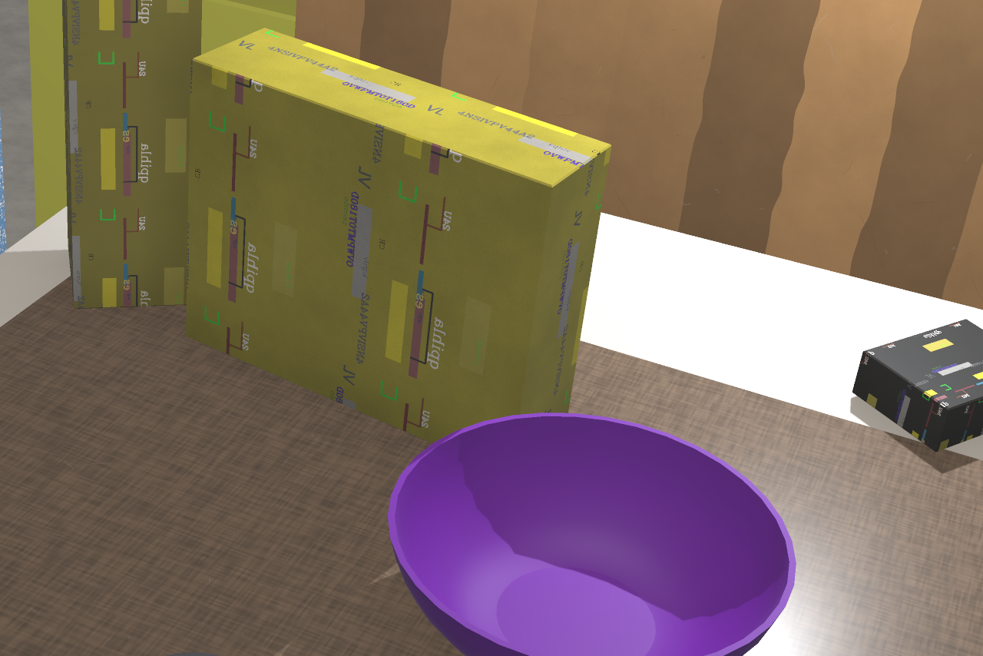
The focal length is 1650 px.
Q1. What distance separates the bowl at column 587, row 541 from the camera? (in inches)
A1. 30.9

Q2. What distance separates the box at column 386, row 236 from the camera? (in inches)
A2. 32.0

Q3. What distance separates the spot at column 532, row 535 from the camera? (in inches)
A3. 30.8

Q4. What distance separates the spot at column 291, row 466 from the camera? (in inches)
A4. 32.5

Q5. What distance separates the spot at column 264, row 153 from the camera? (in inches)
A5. 32.7

